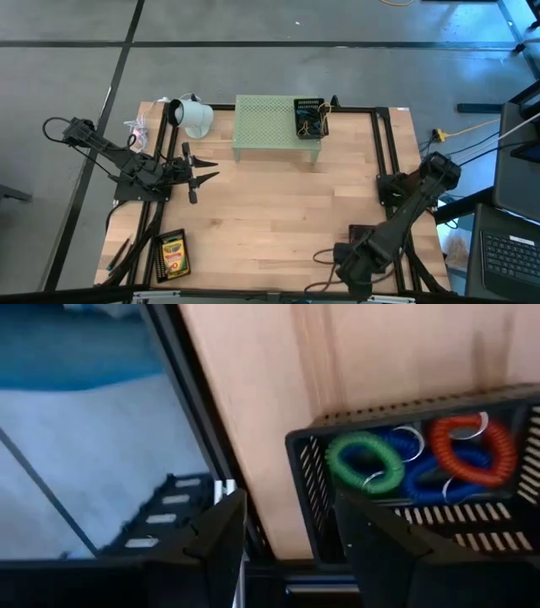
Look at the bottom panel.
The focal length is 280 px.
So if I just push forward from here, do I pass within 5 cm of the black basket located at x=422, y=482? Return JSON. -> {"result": false}
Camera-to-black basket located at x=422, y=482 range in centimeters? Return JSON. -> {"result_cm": 20.5}
